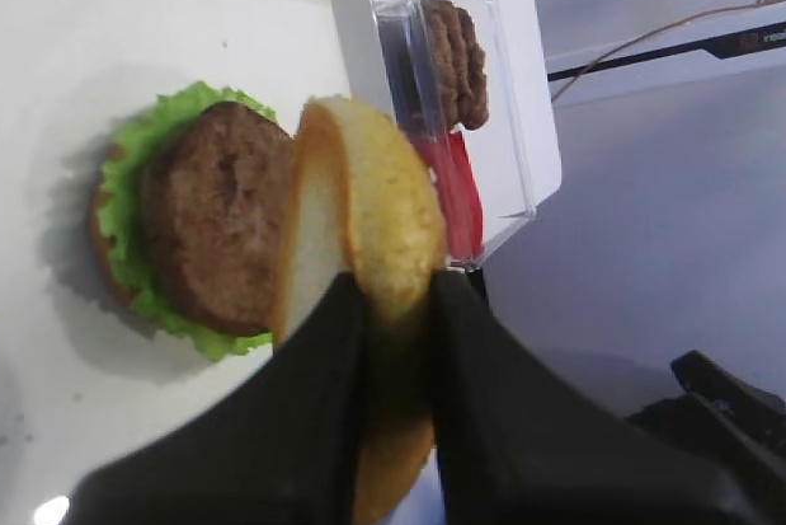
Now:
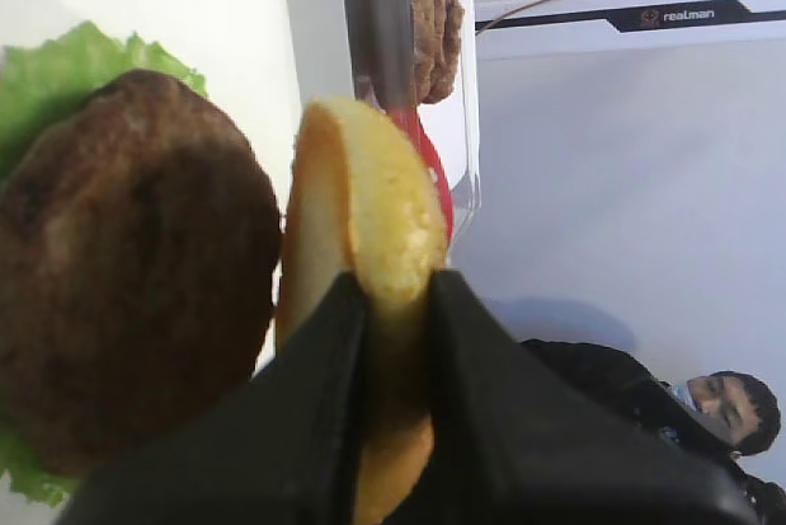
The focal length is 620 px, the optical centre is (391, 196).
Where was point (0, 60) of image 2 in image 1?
[155, 102]
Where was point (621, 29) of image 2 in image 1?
[721, 57]
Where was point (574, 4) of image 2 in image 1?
[667, 39]
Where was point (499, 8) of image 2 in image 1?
[591, 53]
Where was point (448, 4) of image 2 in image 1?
[470, 50]
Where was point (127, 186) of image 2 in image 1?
[215, 160]
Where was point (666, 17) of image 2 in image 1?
[766, 38]
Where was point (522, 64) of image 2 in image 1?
[640, 105]
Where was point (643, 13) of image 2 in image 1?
[741, 38]
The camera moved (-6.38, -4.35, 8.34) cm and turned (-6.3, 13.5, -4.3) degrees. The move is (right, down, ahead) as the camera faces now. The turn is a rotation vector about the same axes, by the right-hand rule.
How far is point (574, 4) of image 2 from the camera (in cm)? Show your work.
Match in image 1: (667, 39)
Lens distortion: small
Corrected for the turn = (667, 39) rotated by (6.3, -13.5, 4.3) degrees = (524, -6)
Shift in x = 524 - 574 = -50 px
Pixels from centre = 524 - 391 = 133 px
Depth = (focal length · move right - pixels from centre · move ahead) / shift = (620 · (-6.38) - 133 · 8.34) / (-50) = (-3955.6 - 1109.22) / (-50) = -5064.82 / (-50) = 101.3 cm
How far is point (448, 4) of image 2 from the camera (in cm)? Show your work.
Match in image 1: (470, 50)
Lens distortion: small
Corrected for the turn = (470, 50) rotated by (6.3, -13.5, 4.3) degrees = (337, -23)
Shift in x = 337 - 448 = -111 px
Pixels from centre = 337 - 391 = -54 px
Depth = (focal length · move right - pixels from centre · move ahead) / shift = (620 · (-6.38) - (-54) · 8.34) / (-111) = (-3955.6 - (-450.36)) / (-111) = -3505.24 / (-111) = 31.6 cm
